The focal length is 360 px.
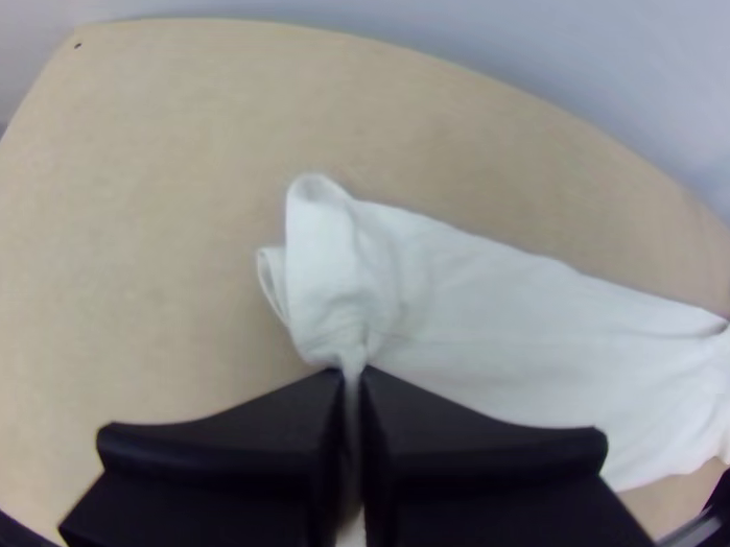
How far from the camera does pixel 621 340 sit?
0.180 meters

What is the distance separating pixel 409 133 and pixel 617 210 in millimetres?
164

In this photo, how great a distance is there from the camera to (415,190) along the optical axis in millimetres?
184

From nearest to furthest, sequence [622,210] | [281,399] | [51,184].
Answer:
[281,399] < [51,184] < [622,210]

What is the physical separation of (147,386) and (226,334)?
4.6cm

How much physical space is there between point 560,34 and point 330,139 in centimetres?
18.7

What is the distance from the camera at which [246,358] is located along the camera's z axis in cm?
14.9

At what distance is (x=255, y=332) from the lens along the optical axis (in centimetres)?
15.2

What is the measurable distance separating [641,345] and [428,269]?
6.34 inches

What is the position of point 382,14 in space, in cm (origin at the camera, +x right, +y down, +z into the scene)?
(1.4, -18.0, 20.2)

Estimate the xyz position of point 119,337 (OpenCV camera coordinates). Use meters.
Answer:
(-0.115, 0.030, 0.139)

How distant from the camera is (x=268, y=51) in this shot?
0.631 feet

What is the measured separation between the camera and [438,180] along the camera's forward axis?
188 mm

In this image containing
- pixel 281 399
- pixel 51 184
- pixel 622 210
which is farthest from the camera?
pixel 622 210

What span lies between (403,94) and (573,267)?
0.146 m

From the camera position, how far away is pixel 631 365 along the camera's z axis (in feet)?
0.583

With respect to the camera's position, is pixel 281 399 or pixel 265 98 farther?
pixel 265 98

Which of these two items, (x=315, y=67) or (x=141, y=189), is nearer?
(x=141, y=189)

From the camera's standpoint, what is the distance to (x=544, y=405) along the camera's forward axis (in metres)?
0.162

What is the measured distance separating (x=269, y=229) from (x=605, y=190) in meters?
0.229

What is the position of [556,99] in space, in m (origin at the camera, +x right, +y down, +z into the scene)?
(0.160, -0.145, 0.245)

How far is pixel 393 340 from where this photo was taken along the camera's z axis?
156 mm

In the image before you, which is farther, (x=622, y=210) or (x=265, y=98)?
(x=622, y=210)
